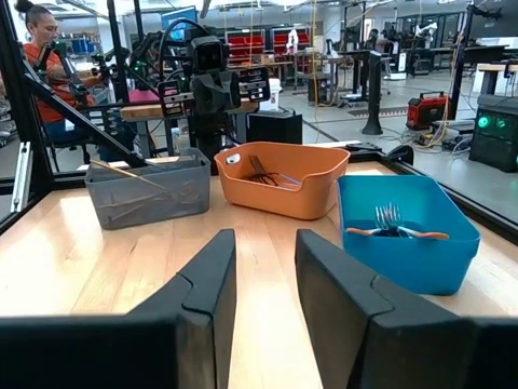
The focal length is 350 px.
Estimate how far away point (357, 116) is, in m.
4.72
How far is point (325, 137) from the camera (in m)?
3.84
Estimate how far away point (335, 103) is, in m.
4.82
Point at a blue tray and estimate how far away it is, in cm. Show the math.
Position in the image: (425, 264)
Opposite edges: (342, 235), (479, 235)
Size in pixels = 479 - 342 = 137 px
Physical size ≈ 12.8 cm
Distance = focal length × physical size / size in pixels = 350 × 12.8 / 137 = 32.7 cm
